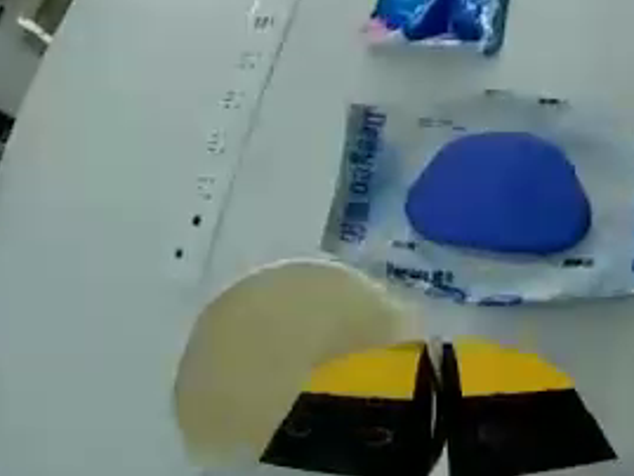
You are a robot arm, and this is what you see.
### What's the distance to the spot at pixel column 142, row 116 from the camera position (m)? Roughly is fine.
0.51 m or so.

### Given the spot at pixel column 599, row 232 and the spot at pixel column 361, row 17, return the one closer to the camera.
The spot at pixel column 599, row 232, it seems.

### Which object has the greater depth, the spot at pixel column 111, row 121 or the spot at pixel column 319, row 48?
That would be the spot at pixel column 111, row 121.

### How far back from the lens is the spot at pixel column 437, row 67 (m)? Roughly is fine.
It's about 0.33 m away.

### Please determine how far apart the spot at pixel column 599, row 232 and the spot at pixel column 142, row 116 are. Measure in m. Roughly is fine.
My estimate is 0.46 m.

